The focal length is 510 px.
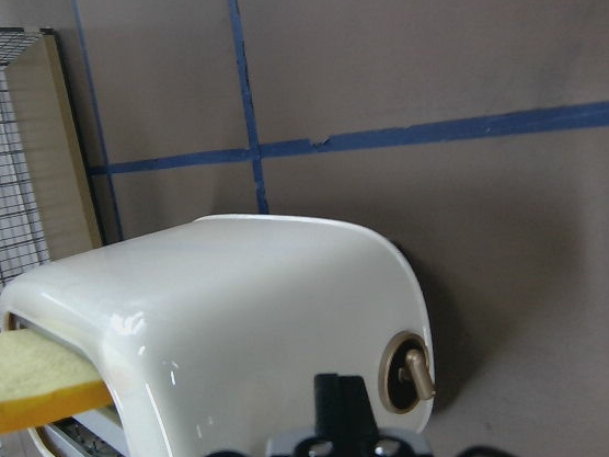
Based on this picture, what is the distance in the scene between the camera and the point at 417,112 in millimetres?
263

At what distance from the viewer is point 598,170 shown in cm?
21.1

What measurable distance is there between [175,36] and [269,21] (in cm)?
10.9

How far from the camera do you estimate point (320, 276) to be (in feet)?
0.787

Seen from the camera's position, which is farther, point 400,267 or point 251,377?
point 400,267

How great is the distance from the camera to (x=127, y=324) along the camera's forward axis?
201 mm

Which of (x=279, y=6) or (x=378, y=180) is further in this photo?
(x=279, y=6)

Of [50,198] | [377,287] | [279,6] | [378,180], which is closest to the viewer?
[377,287]

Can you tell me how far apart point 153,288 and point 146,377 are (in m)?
0.049

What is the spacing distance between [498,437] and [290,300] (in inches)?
5.74

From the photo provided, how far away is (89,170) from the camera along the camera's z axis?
0.561m

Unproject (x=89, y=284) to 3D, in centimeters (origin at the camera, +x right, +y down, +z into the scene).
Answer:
(-10.4, 2.7, 24.6)

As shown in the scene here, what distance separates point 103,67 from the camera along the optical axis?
0.486 metres

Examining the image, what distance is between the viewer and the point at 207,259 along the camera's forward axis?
26.3cm

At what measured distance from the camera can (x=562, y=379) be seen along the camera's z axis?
24.3 centimetres

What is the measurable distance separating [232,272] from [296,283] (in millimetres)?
31

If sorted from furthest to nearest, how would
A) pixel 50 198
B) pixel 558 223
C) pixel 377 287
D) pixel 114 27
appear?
pixel 50 198 > pixel 114 27 > pixel 377 287 > pixel 558 223

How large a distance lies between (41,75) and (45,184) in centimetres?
13.6

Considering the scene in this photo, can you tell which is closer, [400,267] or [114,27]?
[400,267]

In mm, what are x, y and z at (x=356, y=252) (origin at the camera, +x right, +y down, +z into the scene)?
(27, 12, 263)

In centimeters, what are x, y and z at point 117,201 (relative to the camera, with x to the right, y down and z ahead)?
(-19.5, -2.9, 53.2)

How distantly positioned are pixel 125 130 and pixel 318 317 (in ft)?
1.120

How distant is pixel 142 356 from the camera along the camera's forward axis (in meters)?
0.190
